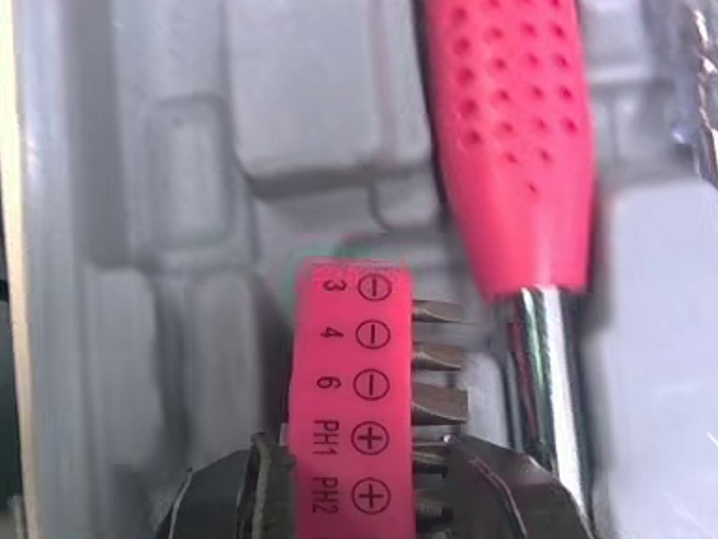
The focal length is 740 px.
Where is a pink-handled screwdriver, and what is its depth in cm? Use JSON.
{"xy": [504, 32], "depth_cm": 10.6}
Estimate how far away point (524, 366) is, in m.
0.11
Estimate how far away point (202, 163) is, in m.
0.12
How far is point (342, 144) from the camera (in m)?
0.11
